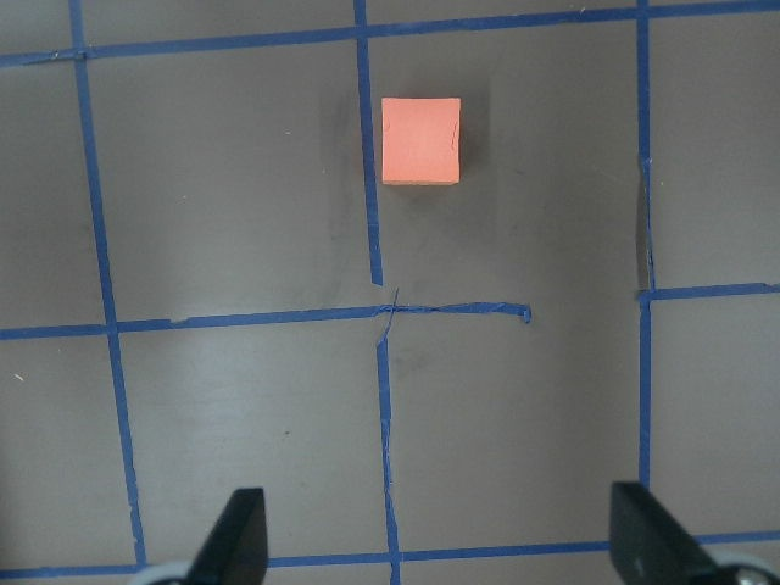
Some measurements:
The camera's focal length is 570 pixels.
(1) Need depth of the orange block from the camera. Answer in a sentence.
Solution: The depth is 42.9 centimetres.
